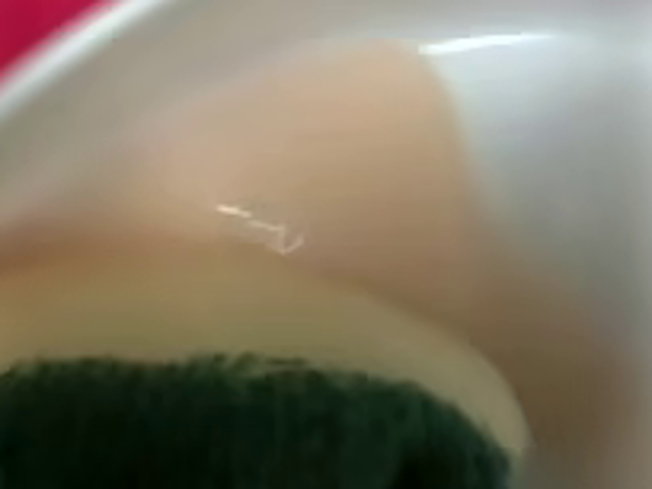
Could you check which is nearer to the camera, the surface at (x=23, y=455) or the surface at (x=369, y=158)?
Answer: The surface at (x=23, y=455).
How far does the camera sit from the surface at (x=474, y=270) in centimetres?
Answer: 10.9 centimeters.
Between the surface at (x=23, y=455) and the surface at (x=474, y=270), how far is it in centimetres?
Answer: 5.0 centimeters.
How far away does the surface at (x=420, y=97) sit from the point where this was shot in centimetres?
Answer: 10.5 centimeters.
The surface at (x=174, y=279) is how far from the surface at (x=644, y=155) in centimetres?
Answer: 5.1 centimeters.
